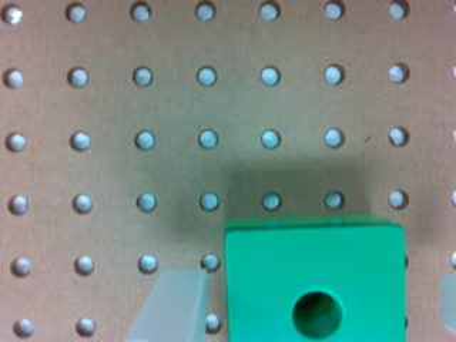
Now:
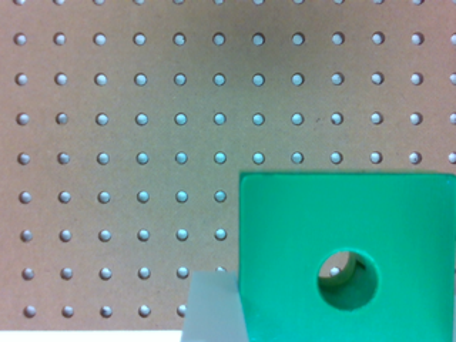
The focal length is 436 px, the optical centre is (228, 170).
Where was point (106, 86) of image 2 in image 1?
[21, 87]
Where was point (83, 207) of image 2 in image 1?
out of view
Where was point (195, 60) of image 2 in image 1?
[167, 44]
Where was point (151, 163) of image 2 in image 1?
[98, 212]
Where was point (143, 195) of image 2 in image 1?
[84, 265]
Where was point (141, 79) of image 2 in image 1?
[80, 75]
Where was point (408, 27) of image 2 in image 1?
out of view
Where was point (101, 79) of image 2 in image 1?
[15, 76]
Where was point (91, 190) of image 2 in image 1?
[1, 257]
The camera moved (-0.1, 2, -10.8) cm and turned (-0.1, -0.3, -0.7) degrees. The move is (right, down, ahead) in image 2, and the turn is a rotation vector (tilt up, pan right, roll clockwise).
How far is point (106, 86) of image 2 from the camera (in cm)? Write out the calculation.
In image 1: (21, 87)
Lens distortion: small
Without the rotation = (21, 87) rotated by (0.1, 0.3, 0.7) degrees = (25, 84)
Parallax in x = 25 - 106 = -81 px
Pixels from centre = 25 - 228 = -203 px
Depth = (focal length * move right - pixels from centre * move ahead) / parallax = (436 * (-0.1) - (-203) * (-10.8)) / (-81) = (-43.6 - 2192.4) / (-81) = -2236 / (-81) = 27.6 cm
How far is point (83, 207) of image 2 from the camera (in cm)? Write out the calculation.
In image 1: out of view, so can't triangulate
Depth by eye ≈ 28.6 cm
